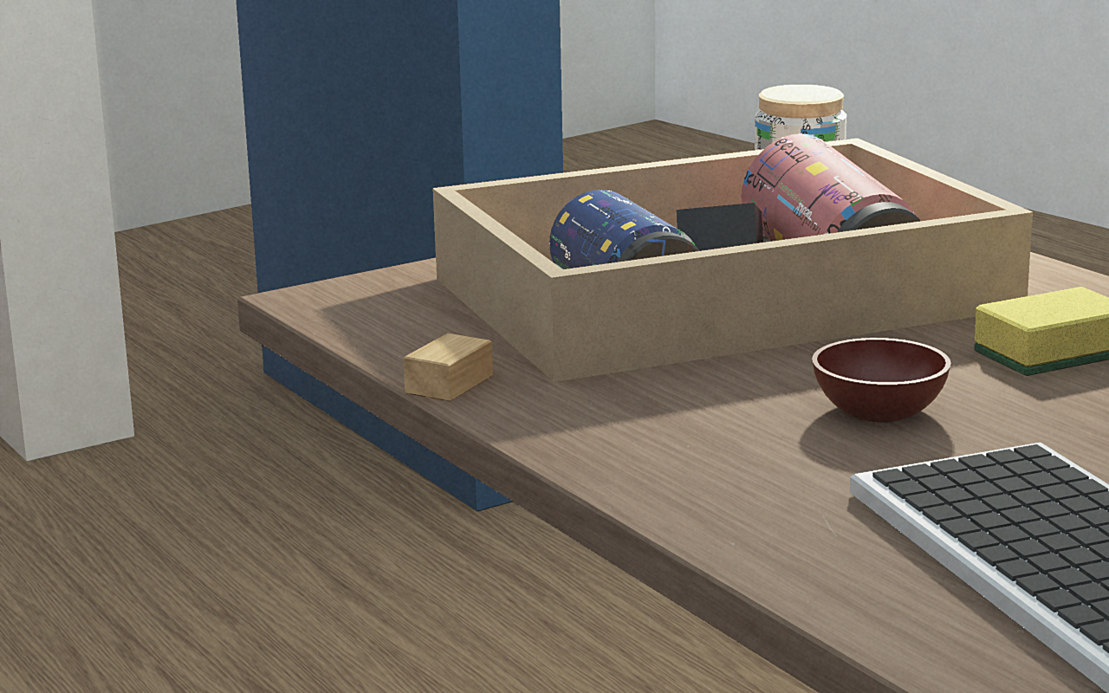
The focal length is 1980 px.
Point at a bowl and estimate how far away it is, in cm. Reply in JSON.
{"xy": [880, 368], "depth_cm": 131.9}
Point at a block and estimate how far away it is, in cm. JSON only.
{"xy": [448, 366], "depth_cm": 131.6}
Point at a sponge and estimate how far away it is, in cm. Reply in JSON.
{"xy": [1045, 331], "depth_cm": 134.2}
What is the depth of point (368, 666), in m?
2.920
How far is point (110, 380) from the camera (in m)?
3.740
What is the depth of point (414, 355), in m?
1.334
